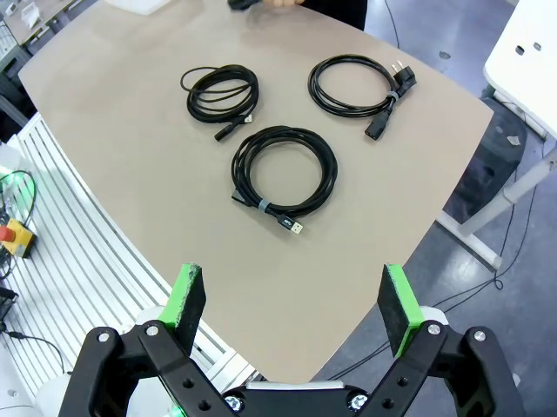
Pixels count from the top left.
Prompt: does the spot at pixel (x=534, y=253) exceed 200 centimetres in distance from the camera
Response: no

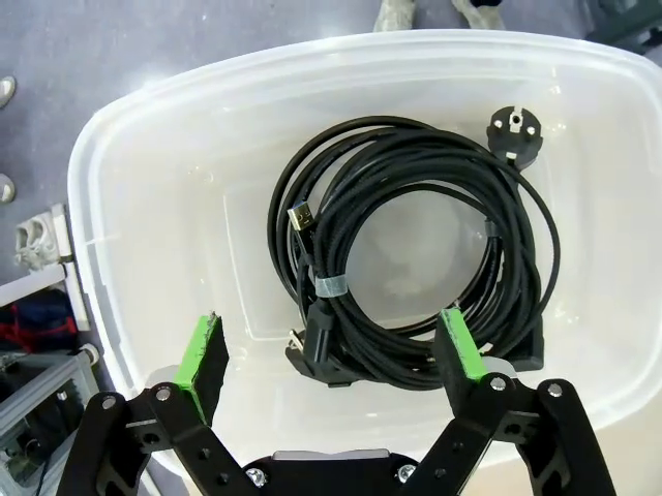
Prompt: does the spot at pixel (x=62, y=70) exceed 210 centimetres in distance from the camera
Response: no

